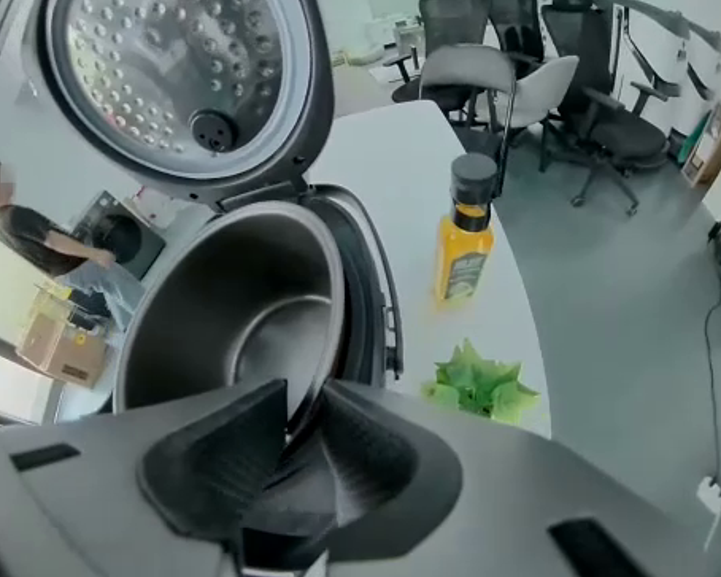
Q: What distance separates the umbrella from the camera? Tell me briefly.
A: I don't see the umbrella anywhere in the frame.
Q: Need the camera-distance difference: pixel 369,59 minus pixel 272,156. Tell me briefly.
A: Relative to pixel 272,156, pixel 369,59 is further back by 394.1 cm.
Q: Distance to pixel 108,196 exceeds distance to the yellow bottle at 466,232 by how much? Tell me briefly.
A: Relative to the camera, pixel 108,196 is deeper than the yellow bottle at 466,232 by 113.8 cm.
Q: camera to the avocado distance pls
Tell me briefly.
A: I don't see any avocado in this image.
